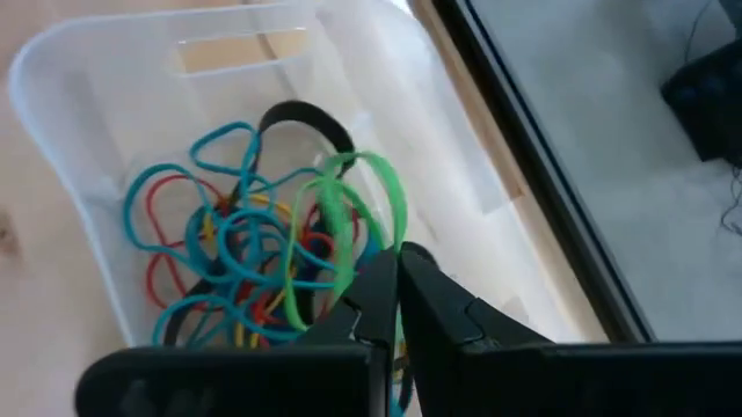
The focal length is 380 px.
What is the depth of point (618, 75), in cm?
195.8
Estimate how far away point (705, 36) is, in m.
2.26
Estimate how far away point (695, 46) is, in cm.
226.7
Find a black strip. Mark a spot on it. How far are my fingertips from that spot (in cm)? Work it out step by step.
Where the fingertips would meet: at (405, 270), depth ~ 10.9 cm
Black strip: at (622, 319), depth ~ 25.1 cm
Forward = object depth - fingertip depth = 25.1 - 10.9 = 14.2 cm
Right of the fingertips ~ 16.0 cm
Down from the fingertips ~ 5.8 cm
Distance = sqrt(forward**2 + right**2 + down**2) = sqrt(14.2**2 + 16.0**2 + 5.8**2) = 22.2 cm
